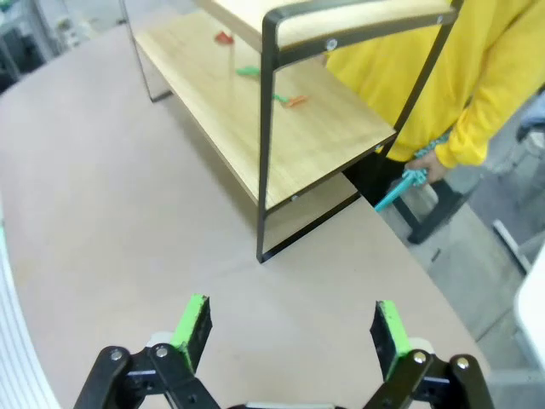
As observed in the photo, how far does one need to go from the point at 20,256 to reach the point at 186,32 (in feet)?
1.584

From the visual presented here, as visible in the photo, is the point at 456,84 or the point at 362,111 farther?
the point at 456,84

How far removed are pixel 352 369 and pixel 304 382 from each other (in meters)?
0.070

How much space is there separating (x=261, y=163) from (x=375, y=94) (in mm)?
463

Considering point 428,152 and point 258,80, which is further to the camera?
point 428,152

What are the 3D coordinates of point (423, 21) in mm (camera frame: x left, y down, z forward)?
(-114, -143, 179)

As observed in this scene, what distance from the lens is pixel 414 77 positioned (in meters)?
0.494

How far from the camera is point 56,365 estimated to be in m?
0.345

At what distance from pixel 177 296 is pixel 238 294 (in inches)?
3.46

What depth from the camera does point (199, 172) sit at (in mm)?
501

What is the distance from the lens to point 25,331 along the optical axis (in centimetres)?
35.9

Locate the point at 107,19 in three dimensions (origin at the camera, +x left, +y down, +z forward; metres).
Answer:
(1.375, -1.613, 1.947)

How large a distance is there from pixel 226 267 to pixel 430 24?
0.386 metres

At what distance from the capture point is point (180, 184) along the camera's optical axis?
0.489 meters

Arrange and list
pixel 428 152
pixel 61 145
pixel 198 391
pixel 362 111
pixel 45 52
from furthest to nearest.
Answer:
pixel 45 52
pixel 428 152
pixel 61 145
pixel 362 111
pixel 198 391

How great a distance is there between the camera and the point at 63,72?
62.0cm

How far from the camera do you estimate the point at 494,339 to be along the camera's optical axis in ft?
3.913

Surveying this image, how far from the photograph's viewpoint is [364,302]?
1.376 feet

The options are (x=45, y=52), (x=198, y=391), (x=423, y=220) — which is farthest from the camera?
(x=45, y=52)

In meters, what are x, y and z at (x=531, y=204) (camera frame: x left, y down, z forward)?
(-1.779, -0.054, 1.562)

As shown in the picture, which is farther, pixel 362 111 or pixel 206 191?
pixel 206 191

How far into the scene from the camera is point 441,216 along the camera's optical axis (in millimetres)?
1128

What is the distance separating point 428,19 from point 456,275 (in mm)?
1492
